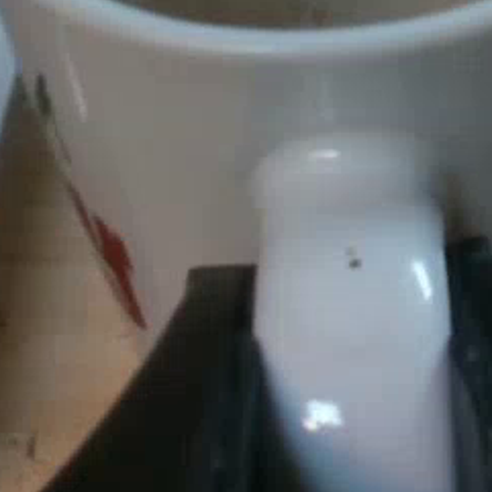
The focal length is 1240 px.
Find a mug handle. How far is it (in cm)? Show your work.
Position in the image: (350, 297)
Edge pixels: (256, 335), (450, 328)
Size in the image = √((450 - 256)² + (335 - 328)²) = 194 px
Physical size ≈ 1.5 cm
Depth = focal length × physical size / size in the image = 1240 × 1.5 / 194 = 9.6 cm
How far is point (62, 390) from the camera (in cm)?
22.5
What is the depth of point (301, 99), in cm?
11.1
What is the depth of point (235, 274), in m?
0.103
